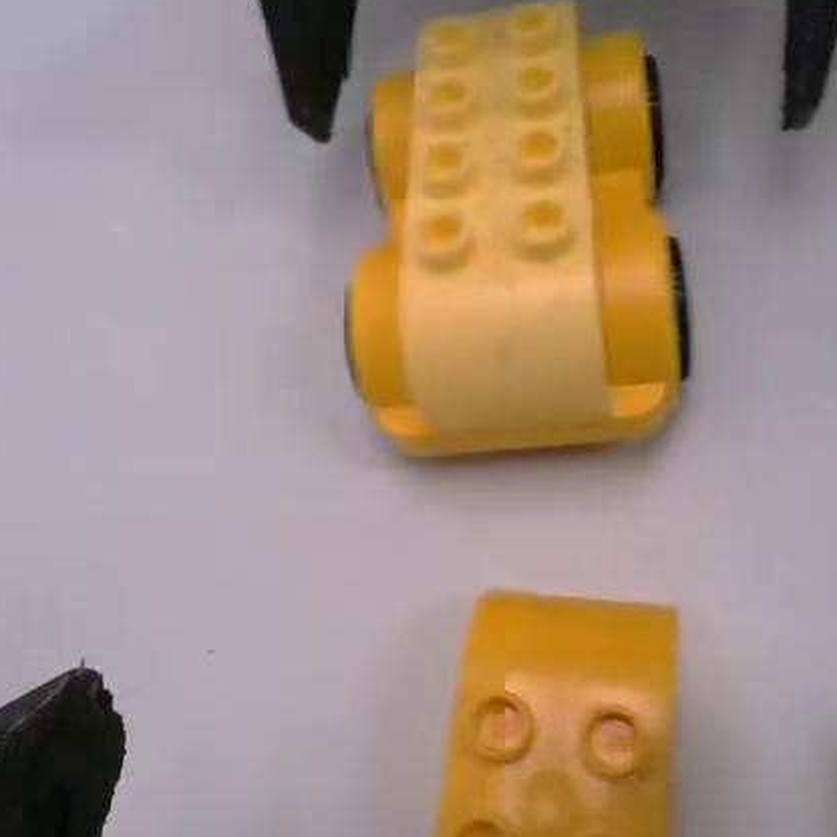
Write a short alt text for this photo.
Toy building pieces in yellow and orange tones lie on a pale surface between dark gripper tips.
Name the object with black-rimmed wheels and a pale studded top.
A toy car
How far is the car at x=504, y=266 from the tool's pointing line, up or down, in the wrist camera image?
up: 4.1 cm
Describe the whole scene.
A yellow-orange toy car with a pale yellow studded brick on top sits on a plain, light surface. Below it, an orange-yellow studded brick with a curved end is partly cut off by the bottom edge. Dark pointed tips show at the top and lower left.
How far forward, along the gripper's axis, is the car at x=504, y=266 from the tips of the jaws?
about 5.3 cm
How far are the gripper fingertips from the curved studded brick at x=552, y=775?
about 1.8 cm
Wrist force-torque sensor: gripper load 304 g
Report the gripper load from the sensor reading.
304 g
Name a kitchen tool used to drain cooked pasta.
A colander
